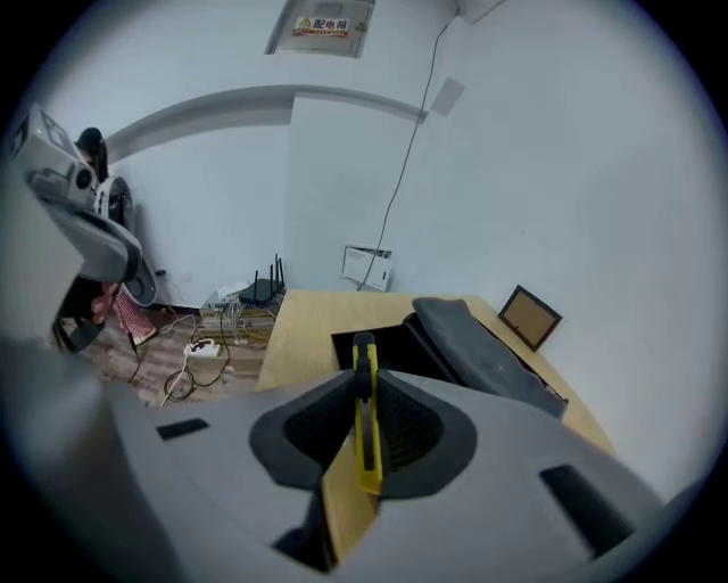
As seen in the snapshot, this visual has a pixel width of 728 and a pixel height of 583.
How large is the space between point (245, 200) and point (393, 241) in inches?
35.71

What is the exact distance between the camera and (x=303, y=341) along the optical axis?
277 millimetres

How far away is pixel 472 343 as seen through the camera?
213 millimetres

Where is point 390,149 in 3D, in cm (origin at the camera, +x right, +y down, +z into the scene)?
(13.4, -71.0, 74.2)

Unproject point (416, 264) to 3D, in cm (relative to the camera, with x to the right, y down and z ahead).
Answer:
(30.4, -13.1, 97.1)

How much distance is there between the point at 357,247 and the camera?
99.2 centimetres

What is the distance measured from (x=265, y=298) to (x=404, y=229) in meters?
0.871

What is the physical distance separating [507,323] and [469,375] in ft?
1.231

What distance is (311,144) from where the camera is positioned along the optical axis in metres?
0.675

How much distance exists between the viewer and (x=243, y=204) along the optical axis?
81.2cm

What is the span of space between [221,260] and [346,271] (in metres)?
0.836

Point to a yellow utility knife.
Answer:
[364, 420]

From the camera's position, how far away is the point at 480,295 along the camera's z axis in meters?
0.537

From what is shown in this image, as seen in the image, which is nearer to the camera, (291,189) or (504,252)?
(504,252)

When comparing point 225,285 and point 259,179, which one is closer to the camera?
point 259,179

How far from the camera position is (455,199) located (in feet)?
2.120

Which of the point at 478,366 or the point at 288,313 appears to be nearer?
the point at 478,366

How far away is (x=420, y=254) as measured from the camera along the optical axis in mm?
933
